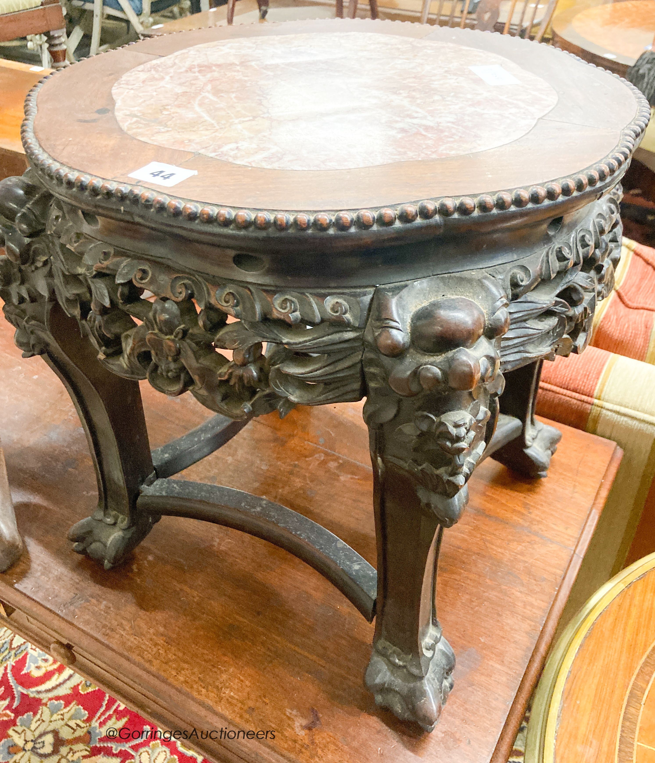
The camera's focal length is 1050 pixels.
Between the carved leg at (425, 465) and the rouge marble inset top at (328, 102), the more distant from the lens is the rouge marble inset top.
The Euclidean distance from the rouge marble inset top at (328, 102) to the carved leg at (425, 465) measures 363 mm.
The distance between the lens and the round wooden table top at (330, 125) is 905 mm.
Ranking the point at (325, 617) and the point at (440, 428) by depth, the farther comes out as the point at (325, 617).
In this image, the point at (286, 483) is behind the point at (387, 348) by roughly 552 mm.
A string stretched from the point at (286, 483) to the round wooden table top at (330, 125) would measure 530 mm.
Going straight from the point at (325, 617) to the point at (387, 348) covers 460 mm.
